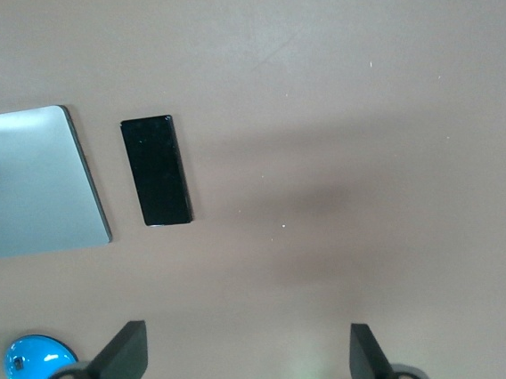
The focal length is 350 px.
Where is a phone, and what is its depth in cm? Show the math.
Position in the image: (150, 141)
Endpoints: (145, 118), (169, 224)
Apparent size = √((169 - 145)² + (224 - 118)²) = 109 px
True size ≈ 15.7 cm
Distance from the camera = focal length · true size / apparent size = 350 · 15.7 / 109 = 50.4 cm
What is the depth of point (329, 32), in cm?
42.3
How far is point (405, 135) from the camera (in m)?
0.46
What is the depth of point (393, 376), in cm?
10.8
